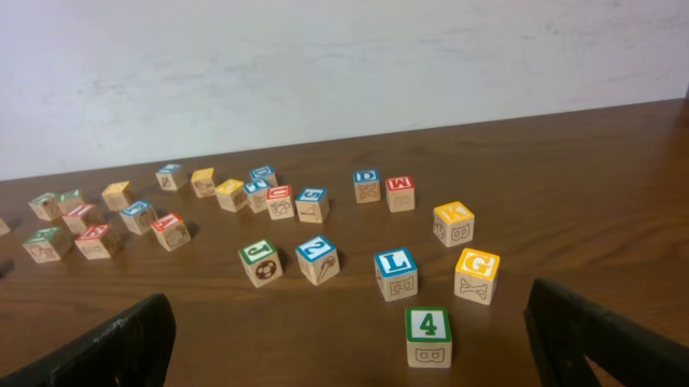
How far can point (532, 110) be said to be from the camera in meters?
0.605

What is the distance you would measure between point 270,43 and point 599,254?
0.506 metres

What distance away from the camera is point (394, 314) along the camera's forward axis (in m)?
0.293

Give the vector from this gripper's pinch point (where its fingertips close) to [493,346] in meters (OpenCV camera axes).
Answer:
(0.113, 0.080, 0.162)

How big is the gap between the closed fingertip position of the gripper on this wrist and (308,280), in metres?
0.253

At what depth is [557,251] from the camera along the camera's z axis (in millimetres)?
329

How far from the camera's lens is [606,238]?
335 mm

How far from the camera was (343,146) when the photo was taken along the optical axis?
59.4 cm

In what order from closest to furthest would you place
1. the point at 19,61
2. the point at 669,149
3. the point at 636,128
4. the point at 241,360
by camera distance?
the point at 241,360
the point at 669,149
the point at 636,128
the point at 19,61

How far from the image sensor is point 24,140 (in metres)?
0.627

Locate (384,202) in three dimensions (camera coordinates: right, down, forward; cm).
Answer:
(5.4, 1.4, 43.7)

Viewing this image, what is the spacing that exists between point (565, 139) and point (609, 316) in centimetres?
54.1

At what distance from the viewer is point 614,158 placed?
455mm

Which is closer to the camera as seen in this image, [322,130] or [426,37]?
[426,37]

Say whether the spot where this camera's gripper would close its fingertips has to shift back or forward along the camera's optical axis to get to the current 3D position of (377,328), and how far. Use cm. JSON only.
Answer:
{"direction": "forward", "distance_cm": 18.9}

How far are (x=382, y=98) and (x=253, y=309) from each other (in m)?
0.410

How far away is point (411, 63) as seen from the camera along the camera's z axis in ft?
1.848

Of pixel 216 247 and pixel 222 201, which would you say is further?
pixel 222 201

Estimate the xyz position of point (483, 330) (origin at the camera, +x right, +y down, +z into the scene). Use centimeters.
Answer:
(11.1, 10.8, 26.9)

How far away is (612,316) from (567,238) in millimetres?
320

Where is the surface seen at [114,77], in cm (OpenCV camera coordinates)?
(-37.4, -18.8, 57.1)

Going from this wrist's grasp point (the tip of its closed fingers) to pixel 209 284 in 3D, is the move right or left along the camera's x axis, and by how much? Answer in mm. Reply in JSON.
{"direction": "left", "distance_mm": 133}

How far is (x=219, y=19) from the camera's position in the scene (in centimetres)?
52.8

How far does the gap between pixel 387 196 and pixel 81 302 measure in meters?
0.354

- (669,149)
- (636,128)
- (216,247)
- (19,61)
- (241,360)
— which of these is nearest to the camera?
(241,360)

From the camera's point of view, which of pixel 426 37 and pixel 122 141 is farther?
pixel 122 141

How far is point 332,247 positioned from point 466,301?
0.415 ft
